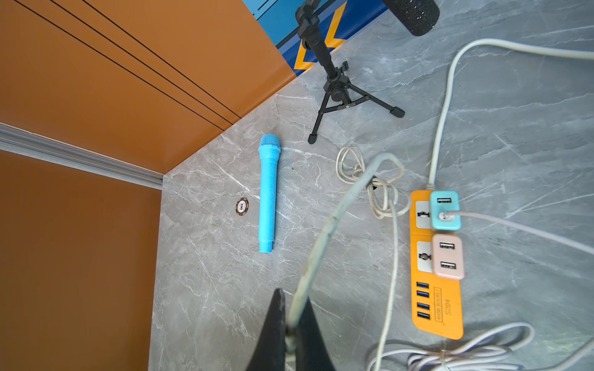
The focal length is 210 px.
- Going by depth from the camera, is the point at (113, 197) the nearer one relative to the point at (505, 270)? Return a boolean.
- False
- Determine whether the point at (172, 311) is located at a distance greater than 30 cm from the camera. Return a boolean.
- True
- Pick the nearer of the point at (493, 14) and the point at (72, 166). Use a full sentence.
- Looking at the point at (493, 14) and the point at (72, 166), the camera sits closer to the point at (493, 14).
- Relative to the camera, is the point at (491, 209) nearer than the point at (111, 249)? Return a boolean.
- True
